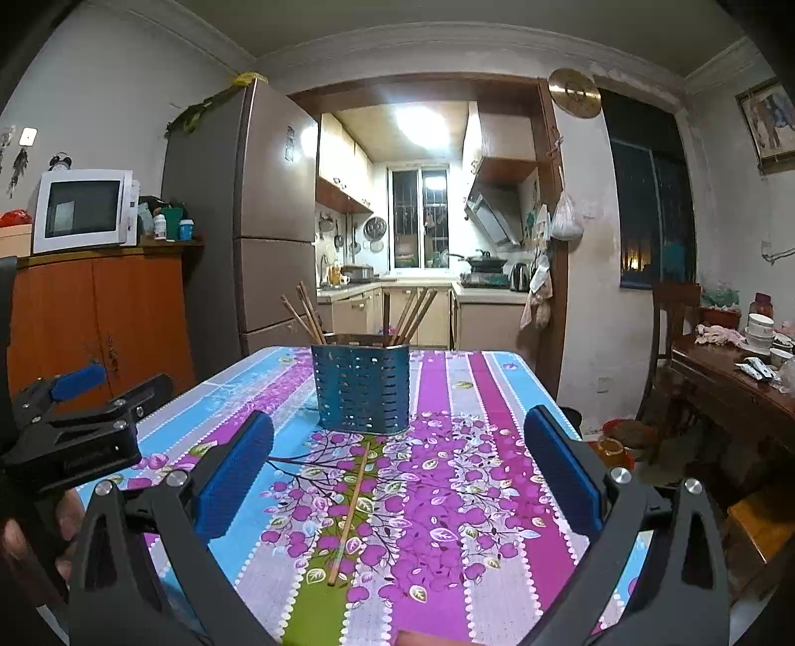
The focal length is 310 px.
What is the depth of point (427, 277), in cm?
356.6
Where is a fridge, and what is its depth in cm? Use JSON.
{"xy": [241, 173], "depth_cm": 89.5}
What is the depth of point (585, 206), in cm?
131.2
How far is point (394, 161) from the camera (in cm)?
343.4
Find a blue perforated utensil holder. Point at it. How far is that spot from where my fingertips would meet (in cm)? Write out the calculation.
Where the fingertips would meet: at (401, 413), depth ~ 12.9 cm
Blue perforated utensil holder: at (360, 380), depth ~ 42.4 cm
Ahead = object depth - fingertip depth = 42.4 - 12.9 = 29.5 cm
Right of the fingertips ~ -5.5 cm
Down from the fingertips ~ 3.6 cm
Straight-line distance = sqrt(ahead**2 + right**2 + down**2) = sqrt(29.5**2 + (-5.5)**2 + 3.6**2) = 30.2 cm
